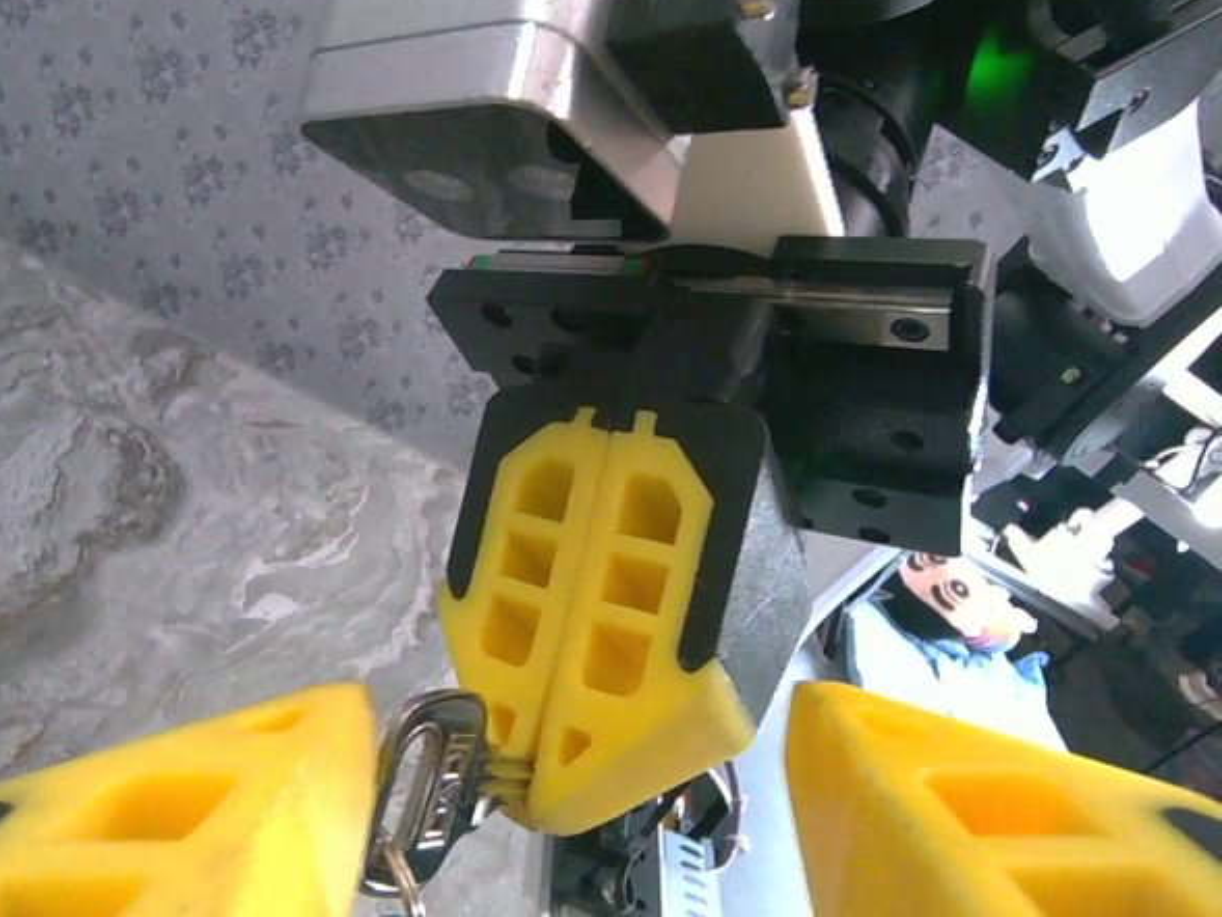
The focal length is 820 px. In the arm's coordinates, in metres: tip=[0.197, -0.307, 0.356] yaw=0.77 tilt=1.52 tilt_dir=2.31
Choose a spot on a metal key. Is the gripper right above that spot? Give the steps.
Metal key: at (459, 783)
Where the gripper would land: (474, 860)
Offset right in the image ≈ -0.005 m
Offset up in the image ≈ 0.006 m
Image right, in the arm's axes = (cos(yaw), sin(yaw)) = (cos(0.77), sin(0.77)) = (0.718, 0.696)
Image up, in the arm's axes = (-sin(yaw), cos(yaw)) = (-0.696, 0.718)
Move = offset right × image right + offset up × image up = -0.005 × (0.718, 0.696) + 0.006 × (-0.696, 0.718) = (-0.008, 0.001) m
New position = tip + move = (0.197, -0.307) + (-0.008, 0.001) = (0.189, -0.306) m
Distance to move = √((-0.008)² + 0.001²) = 0.008 m
Lined up (within 0.02 m)? 0.008 < 0.02, so yes
